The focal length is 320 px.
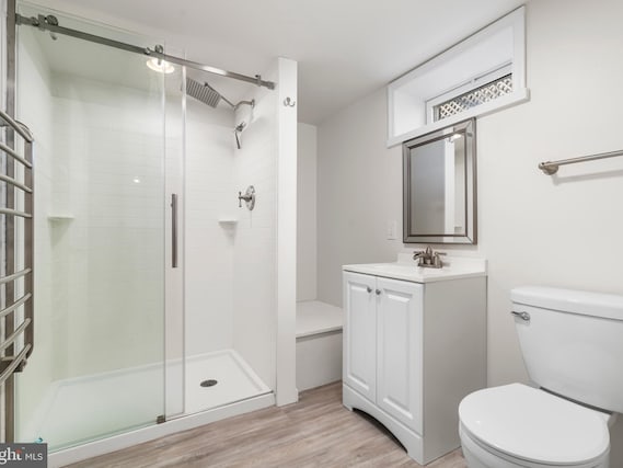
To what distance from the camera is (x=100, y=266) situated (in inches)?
70.5

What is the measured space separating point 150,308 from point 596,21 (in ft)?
8.31

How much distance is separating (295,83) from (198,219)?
139cm

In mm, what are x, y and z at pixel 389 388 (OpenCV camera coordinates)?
(407, 803, 1637)

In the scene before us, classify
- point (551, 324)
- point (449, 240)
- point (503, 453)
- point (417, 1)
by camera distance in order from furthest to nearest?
point (449, 240)
point (417, 1)
point (551, 324)
point (503, 453)

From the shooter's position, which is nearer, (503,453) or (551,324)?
(503,453)

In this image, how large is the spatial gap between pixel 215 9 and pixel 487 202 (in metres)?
1.73

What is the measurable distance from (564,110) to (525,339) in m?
1.03

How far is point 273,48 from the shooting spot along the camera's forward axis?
1.94m

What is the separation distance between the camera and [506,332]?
1584 millimetres

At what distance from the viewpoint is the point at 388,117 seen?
91.8 inches

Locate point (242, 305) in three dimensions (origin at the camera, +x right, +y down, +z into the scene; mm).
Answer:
(-567, 589, 2646)

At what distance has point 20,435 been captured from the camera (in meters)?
1.46

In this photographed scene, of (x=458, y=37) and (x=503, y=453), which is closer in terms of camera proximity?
(x=503, y=453)

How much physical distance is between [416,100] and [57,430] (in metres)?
2.88

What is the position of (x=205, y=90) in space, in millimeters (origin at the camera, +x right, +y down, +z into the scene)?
(-769, -1045, 2334)

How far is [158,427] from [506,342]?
187 centimetres

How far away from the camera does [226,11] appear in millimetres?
1620

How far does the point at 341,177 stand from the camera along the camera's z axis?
2.87 metres

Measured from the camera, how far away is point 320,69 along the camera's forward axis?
2169 millimetres

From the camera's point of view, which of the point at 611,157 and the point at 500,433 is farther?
the point at 611,157

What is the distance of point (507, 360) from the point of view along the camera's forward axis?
1.58 meters

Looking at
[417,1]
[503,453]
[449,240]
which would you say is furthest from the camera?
[449,240]
